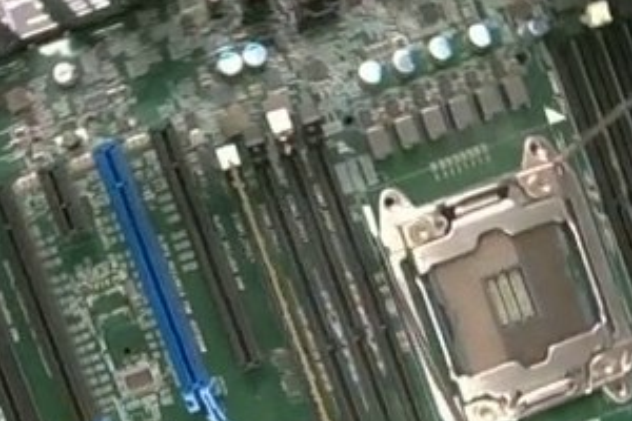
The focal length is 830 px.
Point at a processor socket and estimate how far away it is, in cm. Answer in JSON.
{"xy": [502, 272], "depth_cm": 30.0}
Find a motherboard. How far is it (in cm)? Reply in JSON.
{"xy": [371, 203], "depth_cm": 29.8}
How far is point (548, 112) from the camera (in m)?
0.300
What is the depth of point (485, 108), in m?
0.292
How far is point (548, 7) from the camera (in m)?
0.298
